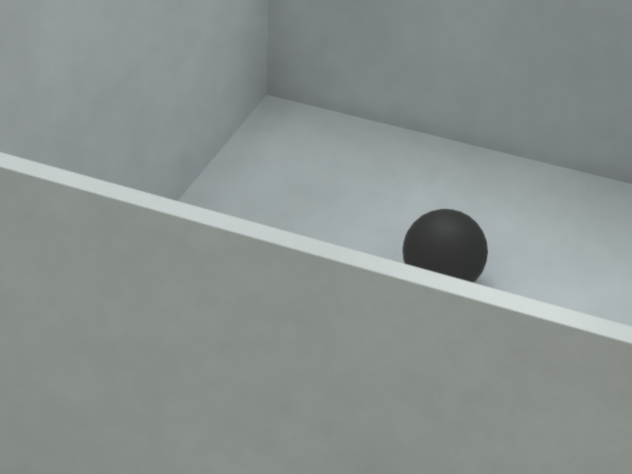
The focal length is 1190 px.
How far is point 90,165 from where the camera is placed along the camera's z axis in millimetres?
516

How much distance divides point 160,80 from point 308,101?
0.149 meters

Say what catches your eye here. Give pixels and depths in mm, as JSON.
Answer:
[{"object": "ball", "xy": [447, 244], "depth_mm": 540}]

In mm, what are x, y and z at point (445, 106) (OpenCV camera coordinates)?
(71, -72, 658)

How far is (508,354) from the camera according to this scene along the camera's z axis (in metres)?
0.238

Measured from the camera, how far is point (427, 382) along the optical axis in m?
0.251

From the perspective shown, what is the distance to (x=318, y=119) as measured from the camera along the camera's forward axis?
0.681 m

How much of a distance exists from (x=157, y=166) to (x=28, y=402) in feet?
0.925

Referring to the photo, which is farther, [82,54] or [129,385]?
[82,54]

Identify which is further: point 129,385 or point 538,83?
point 538,83

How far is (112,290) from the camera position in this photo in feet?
0.893

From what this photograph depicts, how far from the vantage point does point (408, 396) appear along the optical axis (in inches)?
10.08

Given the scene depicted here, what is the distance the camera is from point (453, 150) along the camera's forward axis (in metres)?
0.662

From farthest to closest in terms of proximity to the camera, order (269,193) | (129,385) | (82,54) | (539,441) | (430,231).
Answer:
(269,193) → (430,231) → (82,54) → (129,385) → (539,441)

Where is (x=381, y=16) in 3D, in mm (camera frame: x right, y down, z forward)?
(35, -118, 641)

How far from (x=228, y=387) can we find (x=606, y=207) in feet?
1.284

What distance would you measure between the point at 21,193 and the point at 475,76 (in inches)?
16.20

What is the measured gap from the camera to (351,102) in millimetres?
681
